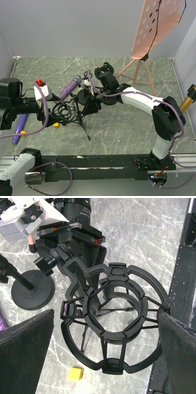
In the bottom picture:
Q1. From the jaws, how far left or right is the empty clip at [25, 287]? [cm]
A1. Just about 21.8 centimeters to the left.

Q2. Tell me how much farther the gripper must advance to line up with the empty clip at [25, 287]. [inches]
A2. Close to 8.7 inches.

